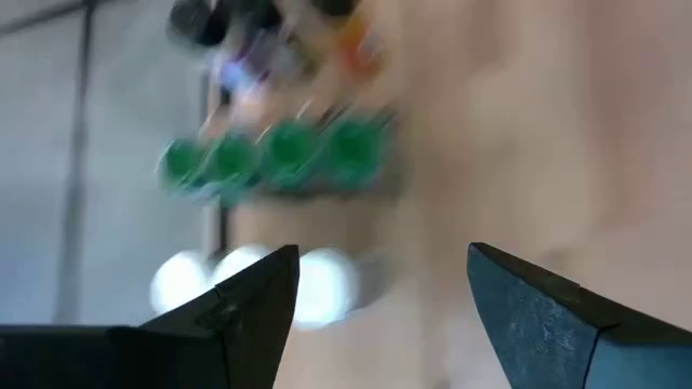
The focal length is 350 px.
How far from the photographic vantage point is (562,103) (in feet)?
1.029

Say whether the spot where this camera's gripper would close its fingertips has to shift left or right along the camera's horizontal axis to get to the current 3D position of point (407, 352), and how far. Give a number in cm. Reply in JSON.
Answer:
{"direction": "right", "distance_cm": 4.1}

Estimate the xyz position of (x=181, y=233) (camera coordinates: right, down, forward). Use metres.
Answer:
(-0.682, 0.148, 1.425)

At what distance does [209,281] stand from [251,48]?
20.2 centimetres

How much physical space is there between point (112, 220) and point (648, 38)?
1836 mm

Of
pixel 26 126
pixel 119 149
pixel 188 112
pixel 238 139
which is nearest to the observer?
pixel 238 139

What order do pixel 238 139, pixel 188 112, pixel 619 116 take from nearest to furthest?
pixel 238 139 → pixel 619 116 → pixel 188 112

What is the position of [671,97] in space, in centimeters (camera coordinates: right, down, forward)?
(26.9, -8.3, 28.8)

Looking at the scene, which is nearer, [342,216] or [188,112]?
[342,216]

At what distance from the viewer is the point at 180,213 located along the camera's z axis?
143.4 cm

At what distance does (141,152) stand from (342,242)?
153.3 cm

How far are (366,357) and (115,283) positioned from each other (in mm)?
1611

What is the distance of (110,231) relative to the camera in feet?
5.108

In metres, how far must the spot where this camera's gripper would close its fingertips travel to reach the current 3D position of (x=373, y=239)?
0.212

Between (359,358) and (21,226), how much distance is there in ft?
7.240

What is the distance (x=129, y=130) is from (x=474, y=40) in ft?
5.480

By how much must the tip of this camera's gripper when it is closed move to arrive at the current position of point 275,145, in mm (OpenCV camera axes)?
(-58, -54, 122)

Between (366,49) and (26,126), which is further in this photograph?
(26,126)

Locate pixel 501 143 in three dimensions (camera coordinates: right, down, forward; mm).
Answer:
(144, -51, 328)

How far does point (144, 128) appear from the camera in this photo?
1.546 m

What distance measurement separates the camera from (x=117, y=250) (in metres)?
1.535

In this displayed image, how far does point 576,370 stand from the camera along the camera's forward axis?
62mm

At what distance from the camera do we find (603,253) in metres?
0.293

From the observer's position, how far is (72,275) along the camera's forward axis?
1.612m

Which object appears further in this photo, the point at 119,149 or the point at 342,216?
the point at 119,149

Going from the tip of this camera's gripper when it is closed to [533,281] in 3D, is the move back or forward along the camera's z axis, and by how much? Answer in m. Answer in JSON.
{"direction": "back", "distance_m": 0.034}

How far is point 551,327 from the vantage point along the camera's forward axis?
6.8cm
